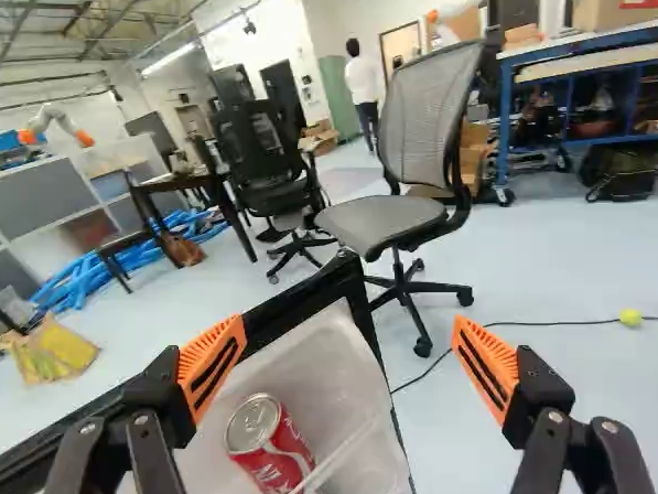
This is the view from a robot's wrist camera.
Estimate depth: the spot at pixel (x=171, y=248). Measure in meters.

2.564 meters.

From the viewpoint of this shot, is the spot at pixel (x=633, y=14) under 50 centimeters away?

No.

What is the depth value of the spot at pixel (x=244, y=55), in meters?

6.096 meters.

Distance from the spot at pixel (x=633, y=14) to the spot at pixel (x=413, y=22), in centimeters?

584.8 centimeters.

